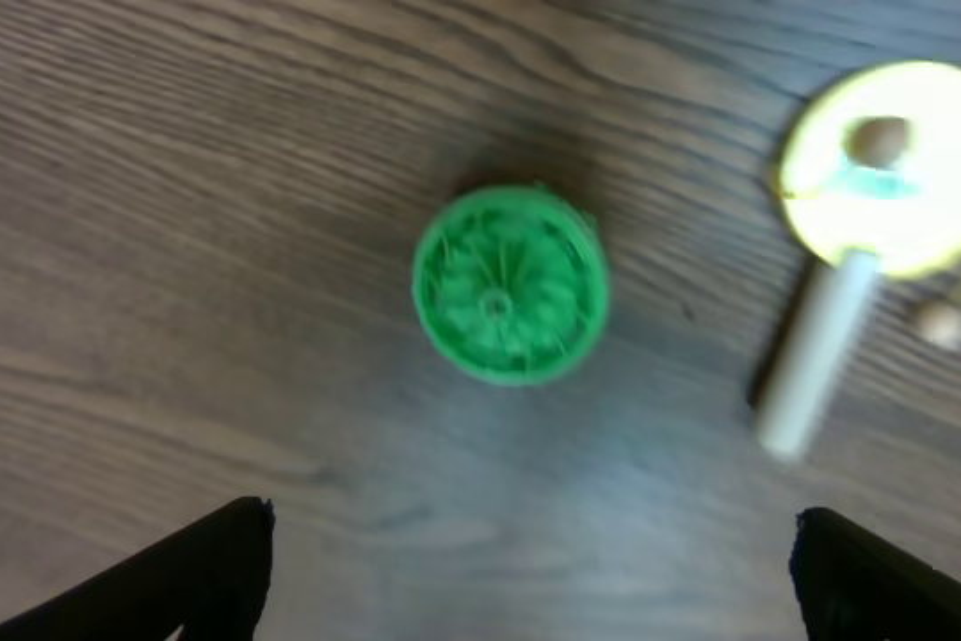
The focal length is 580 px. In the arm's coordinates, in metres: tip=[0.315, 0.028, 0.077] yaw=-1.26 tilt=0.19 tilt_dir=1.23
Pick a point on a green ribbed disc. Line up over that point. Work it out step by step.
Green ribbed disc: at (508, 287)
Spot straight below the gripper: (567, 375)
Error right in the image: about -0.016 m
Error up in the image: about 0.023 m
Image right, in the arm's axes = (cos(yaw), sin(yaw)) = (cos(-1.26), sin(-1.26)) = (0.306, -0.952)
Image up, in the arm's axes = (-sin(yaw), cos(yaw)) = (0.952, 0.306)
Move = error right * image right + error up * image up = -0.016 * (0.306, -0.952) + 0.023 * (0.952, 0.306) = (0.017, 0.022) m
Target = tip + move = (0.315, 0.028) + (0.017, 0.022) = (0.332, 0.050) m
Length of the move = sqrt(0.017^2 + 0.022^2) = 0.028 m
Lined up before moving (within 0.02 m)? 0.028 >= 0.02, so no
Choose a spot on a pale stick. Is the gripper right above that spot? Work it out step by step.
Pale stick: at (819, 358)
Spot straight below the gripper: (567, 375)
Error right in the image: about 0.064 m
Error up in the image: about 0.006 m
Image right, in the arm's axes = (cos(yaw), sin(yaw)) = (cos(-1.26), sin(-1.26)) = (0.306, -0.952)
Image up, in the arm's axes = (-sin(yaw), cos(yaw)) = (0.952, 0.306)
Move = error right * image right + error up * image up = 0.064 * (0.306, -0.952) + 0.006 * (0.952, 0.306) = (0.025, -0.059) m
Target = tip + move = (0.315, 0.028) + (0.025, -0.059) = (0.340, -0.031) m
Length of the move = sqrt(0.025^2 + (-0.059)^2) = 0.064 m
Lined up (within 0.02 m)? 0.064 >= 0.02, so no
